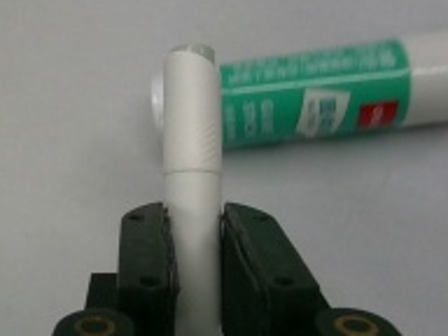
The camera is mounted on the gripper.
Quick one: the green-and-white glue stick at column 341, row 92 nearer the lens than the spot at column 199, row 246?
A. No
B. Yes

A.

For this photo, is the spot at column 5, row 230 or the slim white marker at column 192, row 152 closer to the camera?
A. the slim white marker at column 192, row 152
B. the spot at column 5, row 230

A.

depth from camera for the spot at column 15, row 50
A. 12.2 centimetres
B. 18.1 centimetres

B.

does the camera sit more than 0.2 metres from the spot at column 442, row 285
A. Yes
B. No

B.

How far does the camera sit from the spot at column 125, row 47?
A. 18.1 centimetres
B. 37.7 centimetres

A.

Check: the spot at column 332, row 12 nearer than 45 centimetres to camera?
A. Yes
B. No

A.

